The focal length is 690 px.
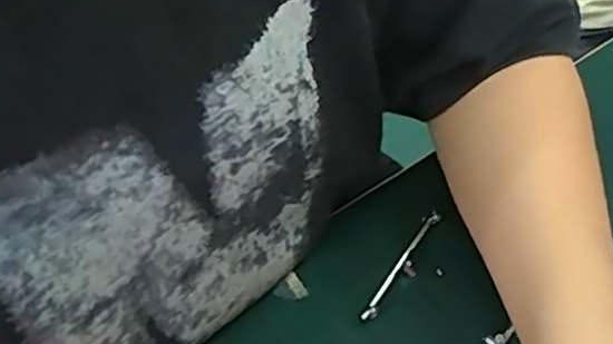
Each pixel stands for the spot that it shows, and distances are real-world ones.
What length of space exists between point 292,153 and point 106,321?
10.3 cm

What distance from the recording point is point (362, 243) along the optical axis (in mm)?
394

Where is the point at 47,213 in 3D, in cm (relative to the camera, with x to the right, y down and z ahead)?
(-8.9, 1.6, 27.9)

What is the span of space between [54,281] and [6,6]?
117 millimetres

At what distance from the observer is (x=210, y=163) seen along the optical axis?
0.296 metres

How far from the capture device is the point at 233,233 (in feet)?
1.108

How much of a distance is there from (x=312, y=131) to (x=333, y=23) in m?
0.050

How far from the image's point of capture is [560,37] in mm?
333

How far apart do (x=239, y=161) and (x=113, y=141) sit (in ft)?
0.175

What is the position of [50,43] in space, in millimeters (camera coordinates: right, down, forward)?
(-71, -37, 226)

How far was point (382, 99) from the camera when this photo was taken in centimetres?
35.0

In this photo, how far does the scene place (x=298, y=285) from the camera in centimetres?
38.6

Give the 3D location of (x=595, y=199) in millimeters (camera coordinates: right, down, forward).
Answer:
(131, 12, 293)

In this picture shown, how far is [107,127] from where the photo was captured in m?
0.259

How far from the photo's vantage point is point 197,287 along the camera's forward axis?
0.342 m

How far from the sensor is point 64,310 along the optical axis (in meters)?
0.297

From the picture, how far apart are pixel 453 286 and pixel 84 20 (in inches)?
8.95
